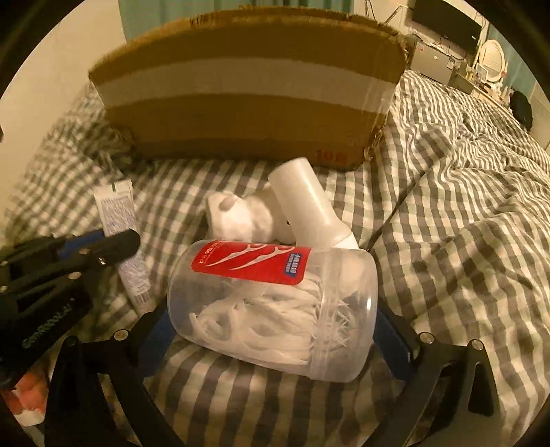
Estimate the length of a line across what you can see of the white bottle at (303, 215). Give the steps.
Actual span ≈ 3.1 cm
Edge pixels: (289, 223), (329, 201)
Apparent span = √((329 − 289)² + (223 − 201)²) = 46 px
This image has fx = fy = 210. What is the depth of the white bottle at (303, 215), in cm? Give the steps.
Depth = focal length × actual span ÷ apparent span = 210 × 3.1 ÷ 46 = 14.2 cm
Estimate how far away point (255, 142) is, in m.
0.182
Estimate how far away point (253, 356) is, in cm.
8.1
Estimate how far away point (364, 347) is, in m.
0.072
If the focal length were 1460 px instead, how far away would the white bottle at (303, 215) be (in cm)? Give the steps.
Depth = focal length × actual span ÷ apparent span = 1460 × 3.1 ÷ 46 = 98.4 cm
